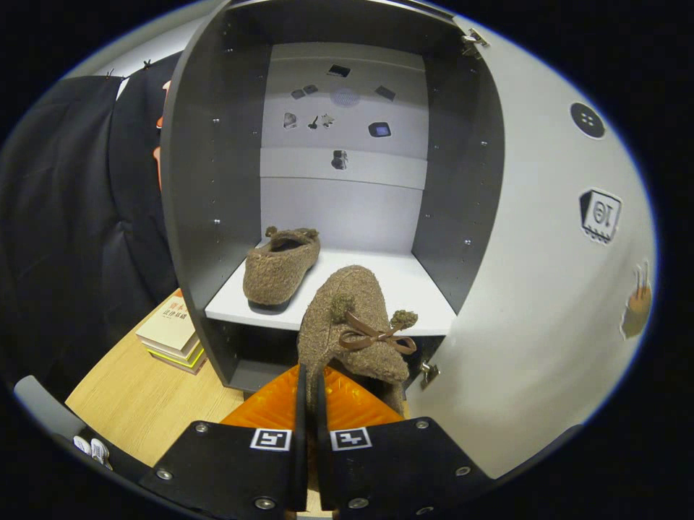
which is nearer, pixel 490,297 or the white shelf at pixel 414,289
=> pixel 490,297
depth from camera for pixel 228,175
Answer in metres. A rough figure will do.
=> approx. 0.29 meters
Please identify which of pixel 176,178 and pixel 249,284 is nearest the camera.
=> pixel 176,178
